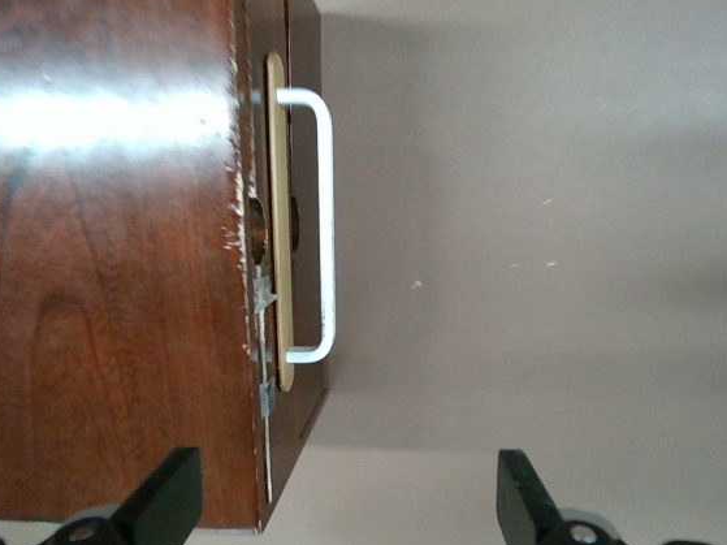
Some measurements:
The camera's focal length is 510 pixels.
Q1. Pixel column 347, row 86 nearer to the lens than pixel column 207, row 372?
A1. no

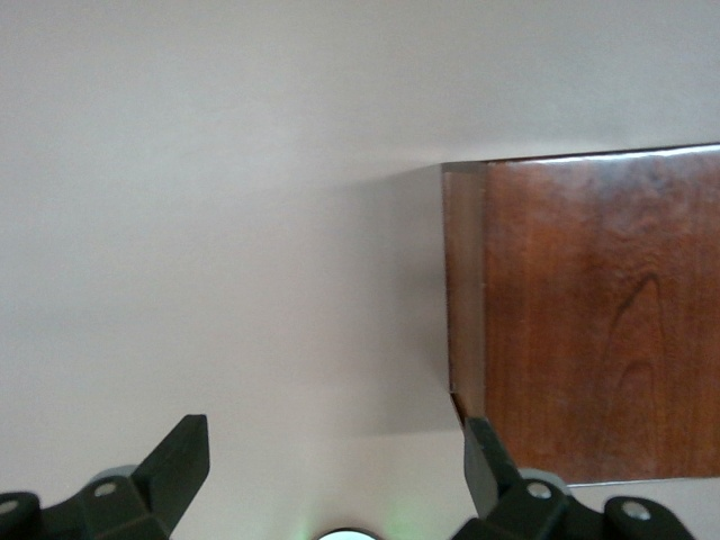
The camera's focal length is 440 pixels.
Q2. Pixel column 282, row 82 nearer to the lens than pixel column 245, row 474?
A2. yes

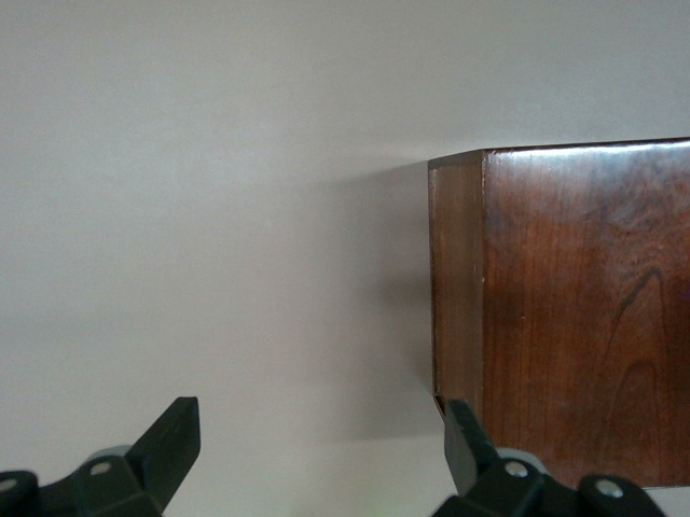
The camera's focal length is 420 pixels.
Q3. Pixel column 321, row 291 nearer to the lens than pixel column 548, row 176?
A3. no

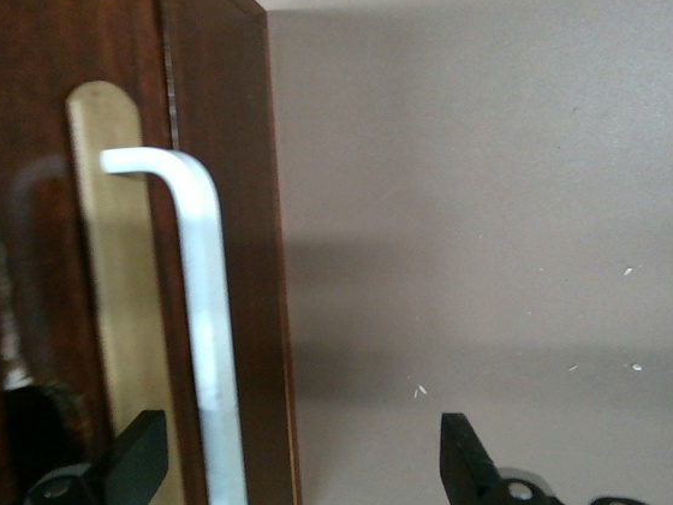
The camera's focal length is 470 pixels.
Q4. Pixel column 453, row 40 nearer to the lens than pixel column 4, row 301?
A4. no

